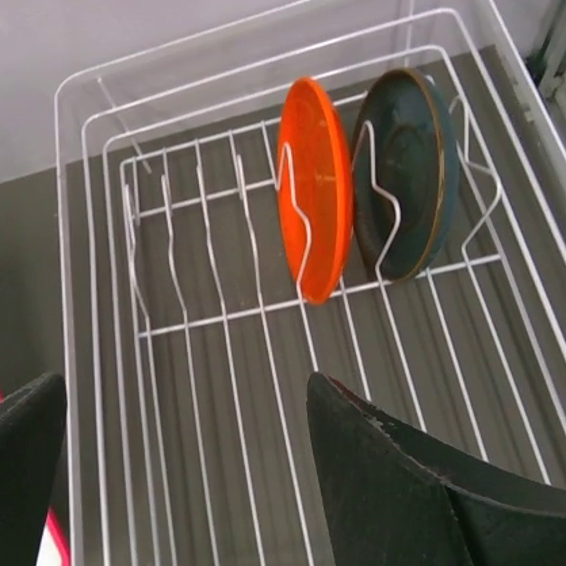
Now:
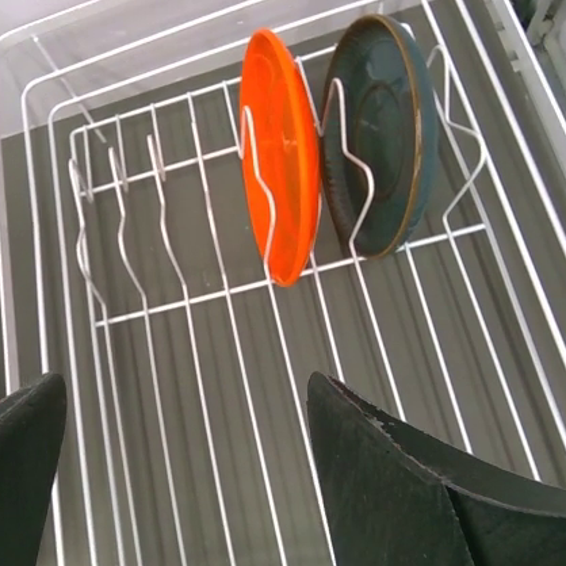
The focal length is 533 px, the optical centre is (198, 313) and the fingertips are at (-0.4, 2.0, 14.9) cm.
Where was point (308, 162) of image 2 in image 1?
[344, 192]
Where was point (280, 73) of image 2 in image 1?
[320, 115]
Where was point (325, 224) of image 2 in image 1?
[353, 250]
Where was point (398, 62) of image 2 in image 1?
[423, 108]
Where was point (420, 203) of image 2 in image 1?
[441, 232]
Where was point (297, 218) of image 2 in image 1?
[330, 243]
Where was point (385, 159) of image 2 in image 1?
[409, 193]
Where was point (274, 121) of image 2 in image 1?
[308, 158]
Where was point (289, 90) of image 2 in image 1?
[328, 128]
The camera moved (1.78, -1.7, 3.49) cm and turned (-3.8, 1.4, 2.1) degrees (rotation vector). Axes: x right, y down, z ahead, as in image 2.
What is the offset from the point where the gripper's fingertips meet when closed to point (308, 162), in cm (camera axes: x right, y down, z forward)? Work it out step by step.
Same point in image 1: (344, 192)
Lens distortion: small
Without the rotation = (344, 192) rotated by (3.8, -1.4, -2.1) degrees = (327, 150)
Disparity in x = 327 - 308 = 19 px
Pixels from centre = 327 - 198 = 129 px
Depth = (focal length × move right - pixels from centre × move ahead) / disparity = (533 × 1.78 - 129 × 3.49) / 19 = (948.74 - 450.21) / 19 = 498.53 / 19 = 26.2 cm
Right of the camera = (x - centre x) × depth / focal length = (308 - 198) × 26.2 / 533 = 5.4 cm
Down from the camera = (y - centre y) × depth / focal length = (162 - 313) × 26.2 / 533 = -7.4 cm
Offset = (right, down, depth) - fingertips = (5.4, -7.4, 26.2) - (-0.4, 2.0, 14.9) = (5.8, -9.4, 11.3) cm
If I closed now, would that point be between the fingertips? no
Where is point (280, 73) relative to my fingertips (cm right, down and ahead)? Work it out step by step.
Same point in image 1: (320, 115)
Lens distortion: small
Without the rotation = (320, 115) rotated by (3.8, -1.4, -2.1) degrees = (301, 71)
Disparity in x = 301 - 280 = 21 px
Pixels from centre = 301 - 198 = 103 px
Depth = (focal length × move right - pixels from centre × move ahead) / disparity = (533 × 1.78 - 103 × 3.49) / 21 = (948.74 - 359.47) / 21 = 589.27 / 21 = 28.1 cm
Right of the camera = (x - centre x) × depth / focal length = (280 - 198) × 28.1 / 533 = 4.3 cm
Down from the camera = (y - centre y) × depth / focal length = (73 - 313) × 28.1 / 533 = -12.7 cm
Offset = (right, down, depth) - fingertips = (4.3, -12.7, 28.1) - (-0.4, 2.0, 14.9) = (4.7, -14.7, 13.2) cm
If I closed now, would that point be between the fingertips? no
